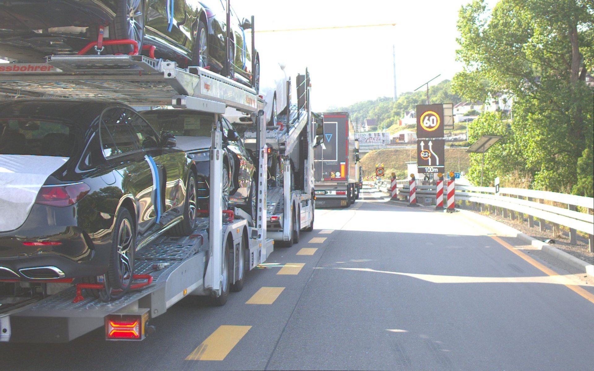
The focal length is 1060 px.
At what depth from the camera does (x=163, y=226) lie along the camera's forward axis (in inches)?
429

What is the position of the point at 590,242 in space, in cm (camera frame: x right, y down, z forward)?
(592, 121, 2126)

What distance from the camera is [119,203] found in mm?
7787

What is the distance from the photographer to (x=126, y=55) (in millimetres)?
7597

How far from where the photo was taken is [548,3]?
255 ft

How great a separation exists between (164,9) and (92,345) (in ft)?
10.8

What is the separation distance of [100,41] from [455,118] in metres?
47.5

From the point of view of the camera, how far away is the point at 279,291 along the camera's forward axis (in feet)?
42.4

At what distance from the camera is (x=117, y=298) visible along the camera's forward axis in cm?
756

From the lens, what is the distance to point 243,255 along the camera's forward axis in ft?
40.2

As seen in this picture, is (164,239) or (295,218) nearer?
(164,239)

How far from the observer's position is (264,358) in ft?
27.7

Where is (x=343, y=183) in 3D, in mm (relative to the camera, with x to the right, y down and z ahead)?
(2022, 88, 44324)

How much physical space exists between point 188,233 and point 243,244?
170 cm

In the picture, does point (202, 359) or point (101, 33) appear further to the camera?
point (202, 359)

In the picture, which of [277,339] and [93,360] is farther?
[277,339]

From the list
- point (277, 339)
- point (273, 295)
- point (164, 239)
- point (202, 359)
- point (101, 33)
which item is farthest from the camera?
point (273, 295)

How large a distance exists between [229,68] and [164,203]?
170 cm

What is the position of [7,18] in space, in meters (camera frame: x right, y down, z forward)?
(-2.16, -1.22, 7.95)

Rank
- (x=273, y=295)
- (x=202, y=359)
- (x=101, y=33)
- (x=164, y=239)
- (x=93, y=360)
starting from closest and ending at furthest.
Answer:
1. (x=93, y=360)
2. (x=101, y=33)
3. (x=202, y=359)
4. (x=164, y=239)
5. (x=273, y=295)

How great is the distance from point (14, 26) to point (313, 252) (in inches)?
456

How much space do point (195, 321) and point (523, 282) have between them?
17.2 feet

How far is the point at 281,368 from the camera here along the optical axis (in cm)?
802
